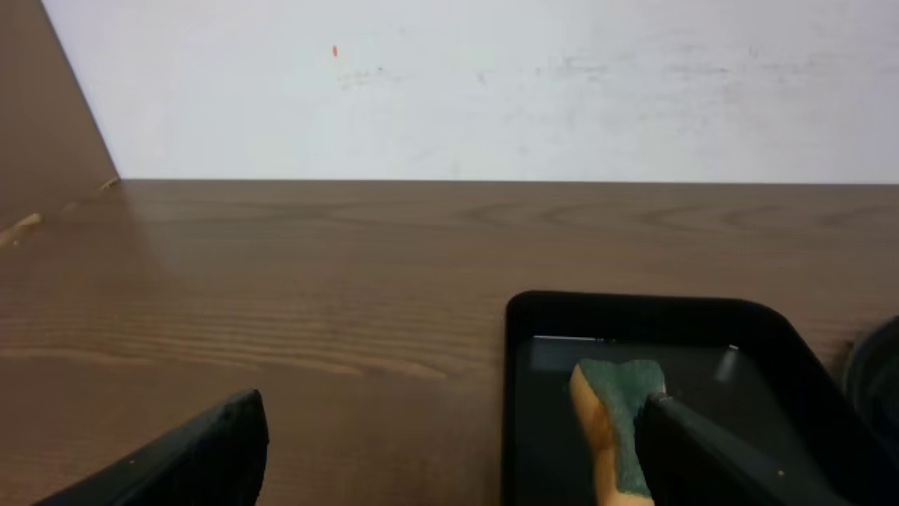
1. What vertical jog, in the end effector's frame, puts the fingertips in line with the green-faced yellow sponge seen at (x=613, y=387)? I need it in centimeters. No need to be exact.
12cm down
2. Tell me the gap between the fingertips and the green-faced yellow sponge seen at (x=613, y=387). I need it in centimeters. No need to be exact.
20cm
